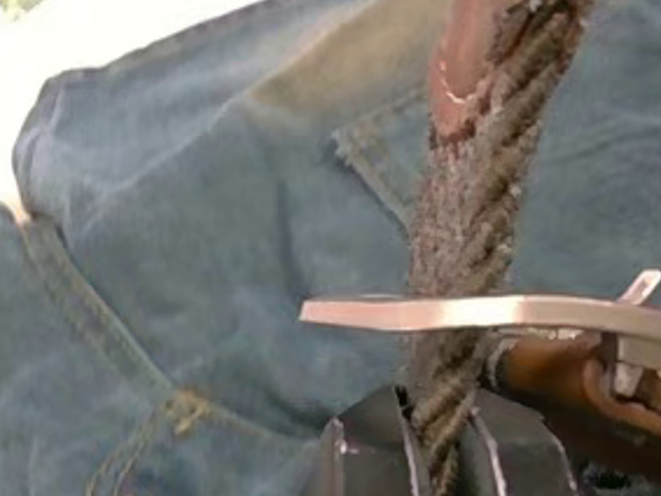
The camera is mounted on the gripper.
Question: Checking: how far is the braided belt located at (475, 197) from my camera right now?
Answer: Estimated at 82 millimetres.

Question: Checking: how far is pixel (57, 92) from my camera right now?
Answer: Estimated at 448 millimetres.

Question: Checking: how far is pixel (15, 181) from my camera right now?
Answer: Estimated at 375 millimetres.

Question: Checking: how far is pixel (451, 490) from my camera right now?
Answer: Estimated at 83 millimetres.

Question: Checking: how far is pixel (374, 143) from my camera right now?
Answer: Estimated at 284 millimetres.

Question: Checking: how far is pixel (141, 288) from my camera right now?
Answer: Estimated at 262 millimetres.

